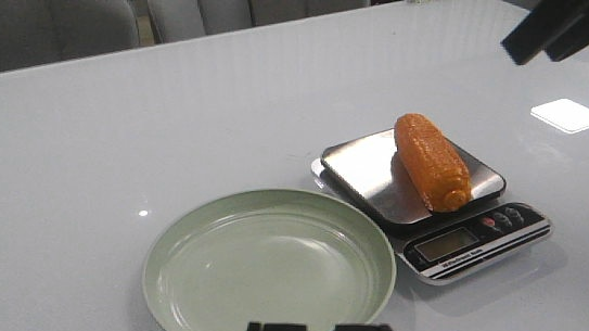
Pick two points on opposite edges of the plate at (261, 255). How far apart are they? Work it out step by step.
Physical span: about 19.3 cm
Edges: (144, 281), (394, 263)
Span in pixels = sqrt((394 - 144)^2 + (281 - 263)^2) = 251 px
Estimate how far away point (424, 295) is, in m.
0.436
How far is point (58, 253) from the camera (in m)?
0.475
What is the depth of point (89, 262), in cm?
46.5
